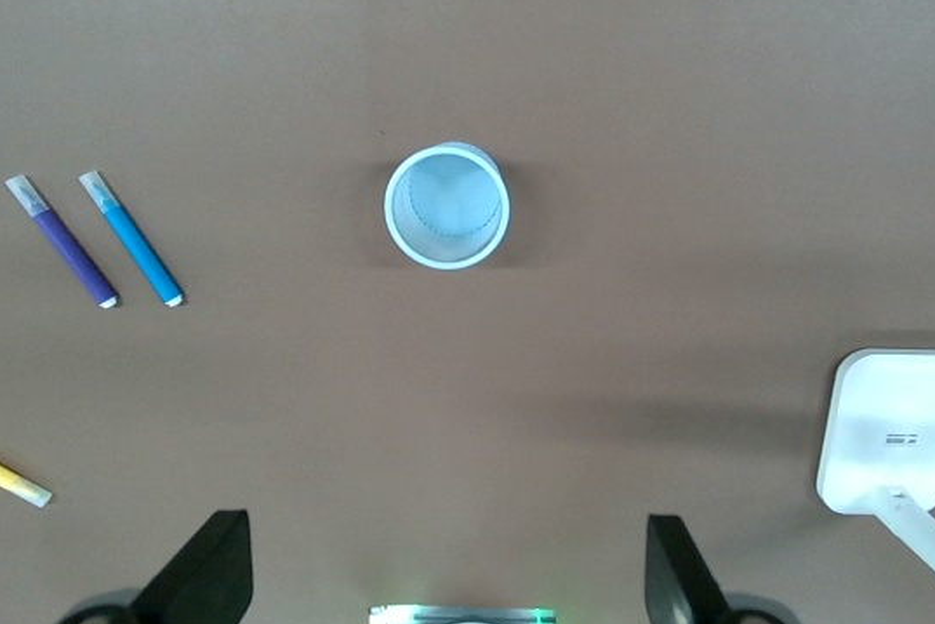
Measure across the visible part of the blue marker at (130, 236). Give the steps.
Real span ≈ 13.5 cm
Endpoints: (87, 174), (178, 305)
Span in pixels = √((178 - 87)² + (305 - 174)²) = 160 px
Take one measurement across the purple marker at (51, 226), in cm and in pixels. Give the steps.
Real span ≈ 13.5 cm
Endpoints: (13, 177), (113, 304)
Span in pixels = √((113 - 13)² + (304 - 177)²) = 162 px
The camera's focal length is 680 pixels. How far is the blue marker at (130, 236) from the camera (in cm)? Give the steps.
Depth = focal length · real span / span in pixels = 680 · 13.5 / 160 = 57.4 cm
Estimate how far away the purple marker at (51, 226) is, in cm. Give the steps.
Depth = focal length · real span / span in pixels = 680 · 13.5 / 162 = 56.7 cm
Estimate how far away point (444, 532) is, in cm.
68.0
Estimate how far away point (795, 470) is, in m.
0.655
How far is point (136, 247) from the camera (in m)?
0.588
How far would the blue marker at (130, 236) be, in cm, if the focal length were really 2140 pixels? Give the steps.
Depth = focal length · real span / span in pixels = 2140 · 13.5 / 160 = 180.6 cm
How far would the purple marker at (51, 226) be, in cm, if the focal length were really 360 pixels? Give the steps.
Depth = focal length · real span / span in pixels = 360 · 13.5 / 162 = 30.0 cm
